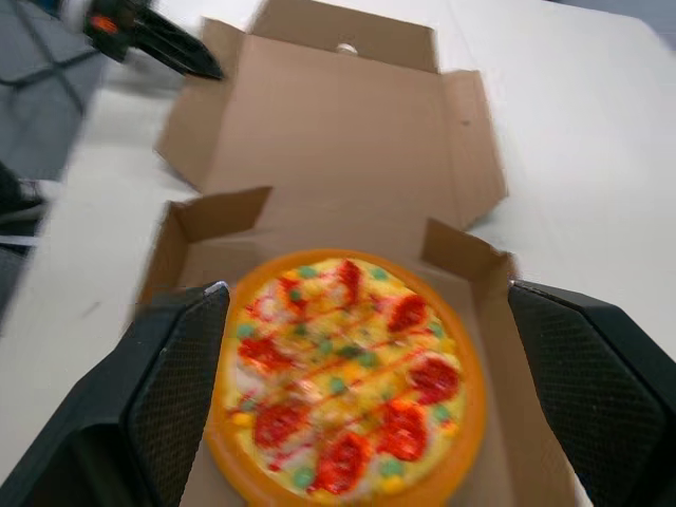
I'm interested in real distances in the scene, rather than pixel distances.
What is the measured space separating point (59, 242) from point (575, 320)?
302mm

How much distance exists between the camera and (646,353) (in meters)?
0.065

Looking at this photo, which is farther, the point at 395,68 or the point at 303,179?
the point at 395,68

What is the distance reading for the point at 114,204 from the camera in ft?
0.972

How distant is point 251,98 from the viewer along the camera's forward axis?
15.19 inches

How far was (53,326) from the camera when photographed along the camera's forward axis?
0.242 meters

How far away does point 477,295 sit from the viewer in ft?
0.983

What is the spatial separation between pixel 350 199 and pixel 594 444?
28.1 centimetres

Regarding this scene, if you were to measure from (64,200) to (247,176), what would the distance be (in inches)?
5.12

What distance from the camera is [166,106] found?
36.1cm

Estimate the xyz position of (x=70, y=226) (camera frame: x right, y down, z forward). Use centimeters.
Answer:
(-18.3, -1.9, 28.0)

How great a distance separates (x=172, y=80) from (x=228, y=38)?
78 mm

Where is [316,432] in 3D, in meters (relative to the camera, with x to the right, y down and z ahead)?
(-0.012, 0.094, 0.218)

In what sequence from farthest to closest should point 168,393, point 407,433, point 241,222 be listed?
point 241,222 → point 407,433 → point 168,393

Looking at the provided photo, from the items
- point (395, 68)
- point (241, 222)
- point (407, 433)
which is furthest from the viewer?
point (395, 68)

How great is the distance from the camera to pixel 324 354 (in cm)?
24.5

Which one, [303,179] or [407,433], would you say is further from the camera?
[303,179]

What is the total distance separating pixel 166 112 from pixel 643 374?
0.382 meters

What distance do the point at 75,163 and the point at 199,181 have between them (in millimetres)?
93

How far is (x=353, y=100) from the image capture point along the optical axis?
1.354 ft

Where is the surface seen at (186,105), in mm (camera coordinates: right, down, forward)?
(-127, -125, 344)

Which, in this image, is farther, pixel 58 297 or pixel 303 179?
pixel 303 179

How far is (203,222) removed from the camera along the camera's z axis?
276mm
